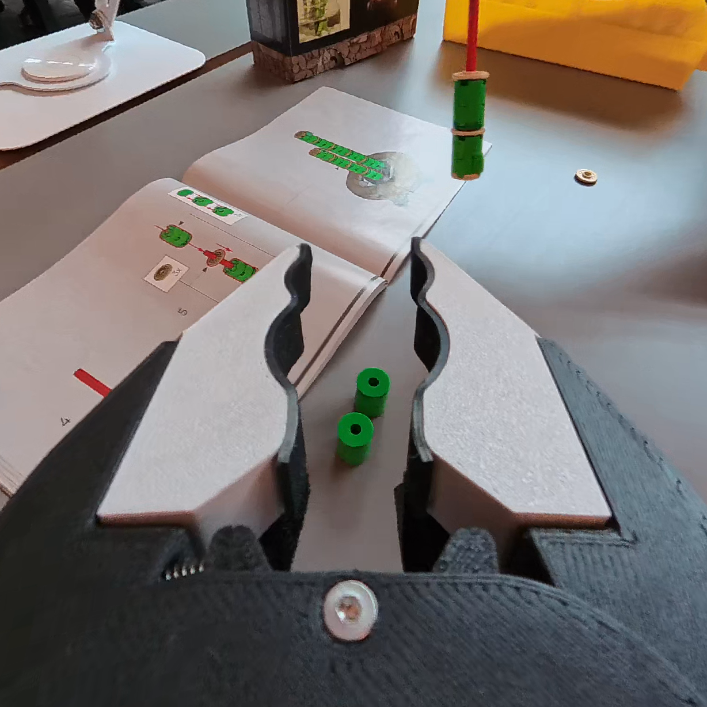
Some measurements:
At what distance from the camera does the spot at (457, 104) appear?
Somewhere near 8.3 in.
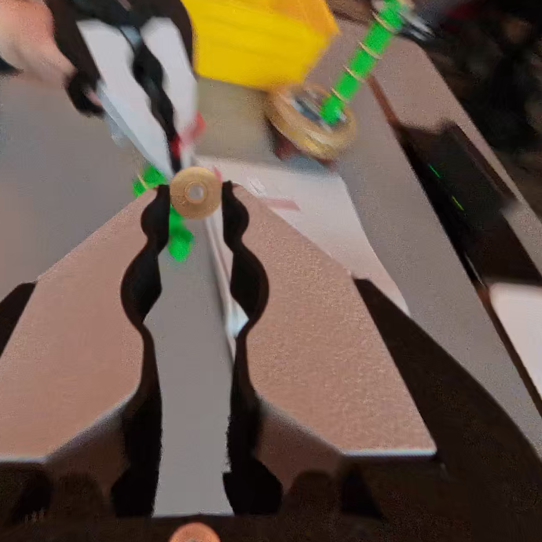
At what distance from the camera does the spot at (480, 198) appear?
Somewhere near 22.4 in.
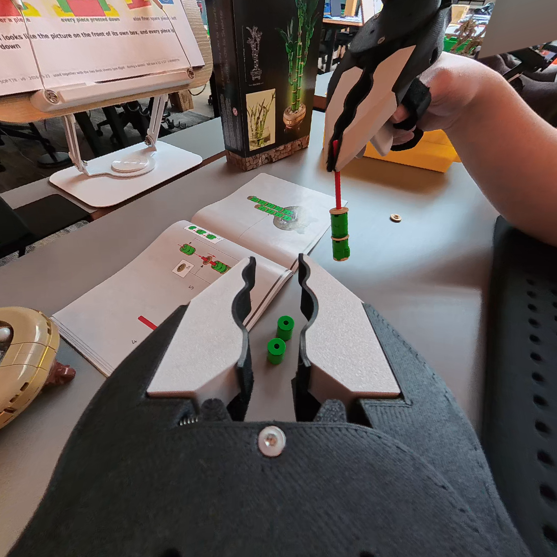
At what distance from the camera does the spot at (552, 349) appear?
Somewhere near 8.5 in.
